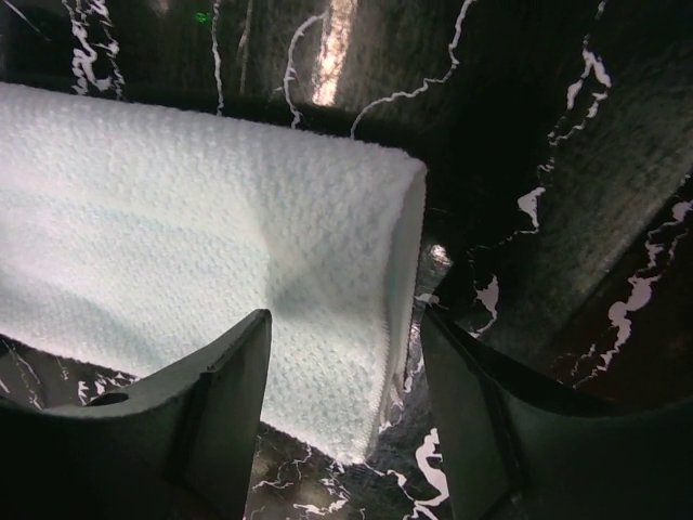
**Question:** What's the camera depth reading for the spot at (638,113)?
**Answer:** Roughly 97 mm

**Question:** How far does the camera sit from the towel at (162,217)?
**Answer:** Roughly 145 mm

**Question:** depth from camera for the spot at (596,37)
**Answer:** Roughly 92 mm

